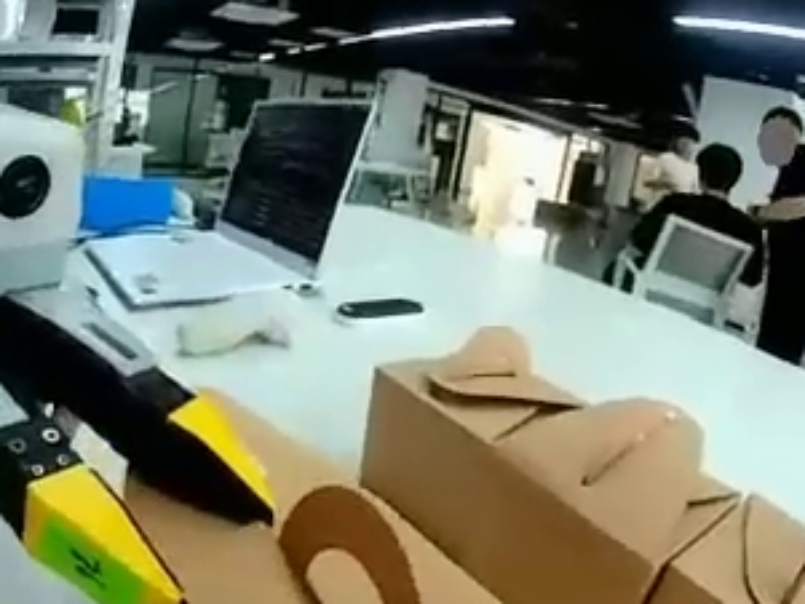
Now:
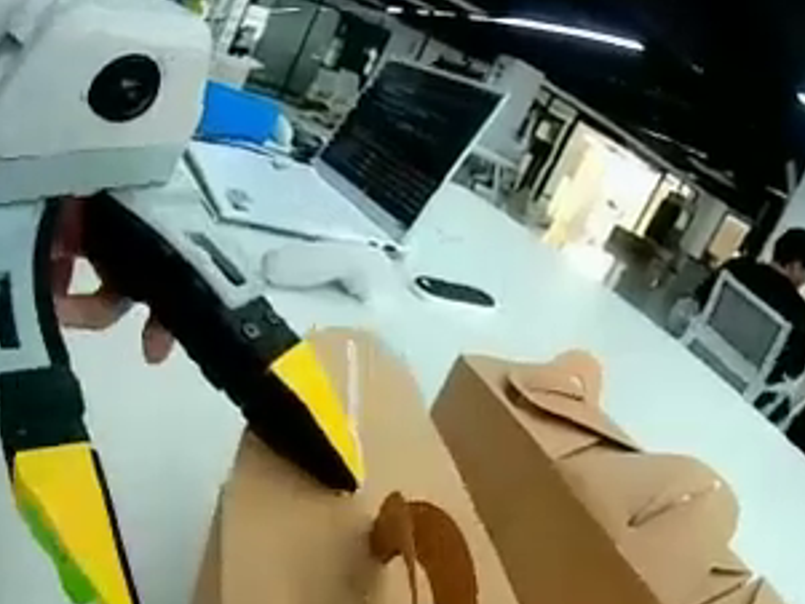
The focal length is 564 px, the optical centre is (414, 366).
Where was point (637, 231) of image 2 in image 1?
[560, 199]
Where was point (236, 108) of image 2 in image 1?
[129, 196]
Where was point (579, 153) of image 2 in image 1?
[483, 142]
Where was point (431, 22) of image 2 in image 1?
[306, 58]
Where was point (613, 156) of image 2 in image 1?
[516, 134]
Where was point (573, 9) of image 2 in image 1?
[436, 4]
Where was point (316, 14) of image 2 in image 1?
[194, 83]
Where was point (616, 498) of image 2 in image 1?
[563, 461]
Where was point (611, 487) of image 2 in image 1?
[556, 451]
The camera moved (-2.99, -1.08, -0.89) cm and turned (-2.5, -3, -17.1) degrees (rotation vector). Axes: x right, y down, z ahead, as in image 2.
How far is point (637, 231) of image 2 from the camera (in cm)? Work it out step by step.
In image 1: (560, 199)
Lens distortion: too large to triangulate
Depth by eye: about 516.0 cm
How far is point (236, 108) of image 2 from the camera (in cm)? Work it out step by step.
In image 1: (129, 196)
Lens distortion: too large to triangulate
Depth by eye: about 101.5 cm
